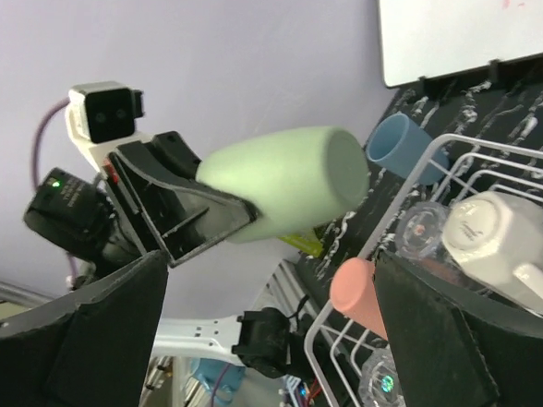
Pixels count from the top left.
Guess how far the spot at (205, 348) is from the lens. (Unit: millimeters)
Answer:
Around 525 millimeters
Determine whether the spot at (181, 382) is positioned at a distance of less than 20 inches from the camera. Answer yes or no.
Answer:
No
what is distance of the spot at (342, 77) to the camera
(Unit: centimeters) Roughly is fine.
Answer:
Around 77 centimeters
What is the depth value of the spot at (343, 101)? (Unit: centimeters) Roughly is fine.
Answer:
Around 78 centimeters
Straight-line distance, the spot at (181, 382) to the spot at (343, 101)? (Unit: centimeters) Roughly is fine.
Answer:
Around 91 centimeters
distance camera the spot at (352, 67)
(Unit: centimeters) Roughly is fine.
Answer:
Around 76 centimeters
